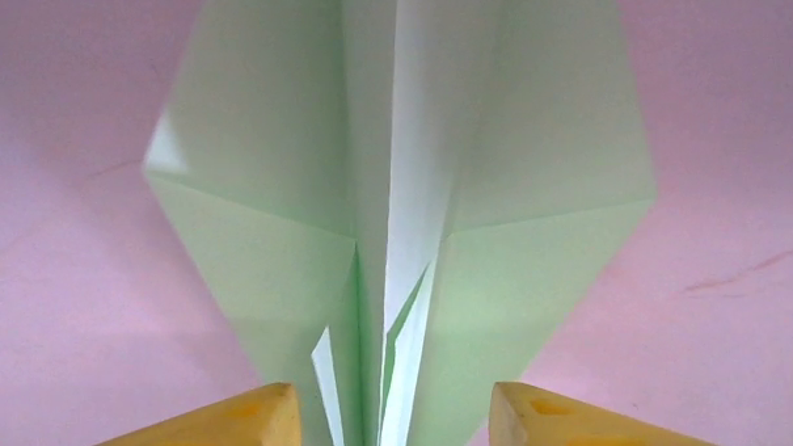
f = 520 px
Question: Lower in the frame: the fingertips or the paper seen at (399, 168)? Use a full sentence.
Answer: In the frame, the fingertips appear lower than the paper seen at (399, 168).

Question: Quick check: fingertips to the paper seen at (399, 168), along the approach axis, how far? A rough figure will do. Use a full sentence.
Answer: The remaining forward travel before the fingers are even with the paper seen at (399, 168) is 0.06 meters.

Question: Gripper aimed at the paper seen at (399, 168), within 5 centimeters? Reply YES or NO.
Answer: YES

